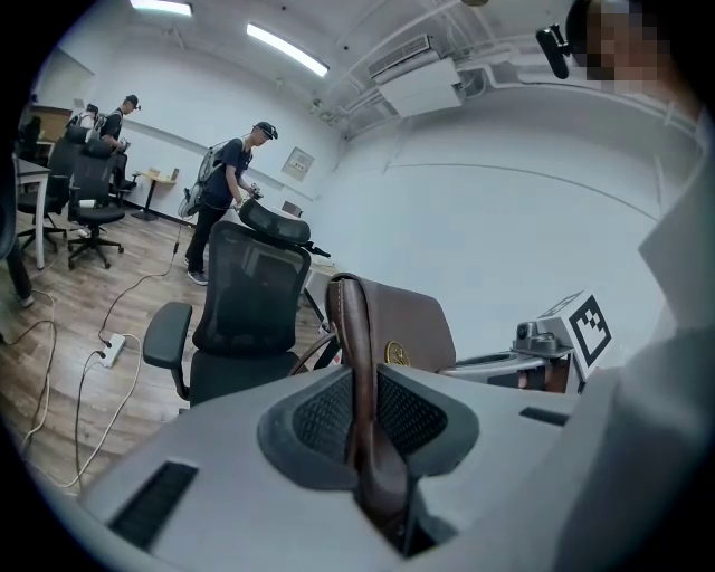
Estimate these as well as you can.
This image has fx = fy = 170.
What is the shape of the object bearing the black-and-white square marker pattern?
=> It is shaped like a cube.
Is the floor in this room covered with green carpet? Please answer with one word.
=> No
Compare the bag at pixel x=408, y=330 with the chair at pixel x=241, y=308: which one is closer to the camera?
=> Between the bag at pixel x=408, y=330 and the chair at pixel x=241, y=308, the one that comes first in depth is the bag.
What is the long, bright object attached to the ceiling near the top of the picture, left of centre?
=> A ceiling light
